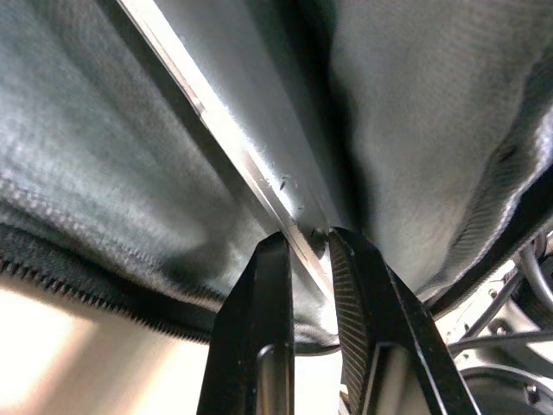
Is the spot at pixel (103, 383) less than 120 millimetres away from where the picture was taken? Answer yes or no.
yes
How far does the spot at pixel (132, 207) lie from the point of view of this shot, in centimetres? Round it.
Depth: 8 centimetres.
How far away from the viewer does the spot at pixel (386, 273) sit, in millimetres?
About 73 millimetres from the camera.
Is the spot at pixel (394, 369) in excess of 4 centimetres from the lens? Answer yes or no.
yes
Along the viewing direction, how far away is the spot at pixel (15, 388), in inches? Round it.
3 inches from the camera.
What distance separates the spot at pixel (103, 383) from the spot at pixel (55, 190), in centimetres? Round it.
approx 6 centimetres
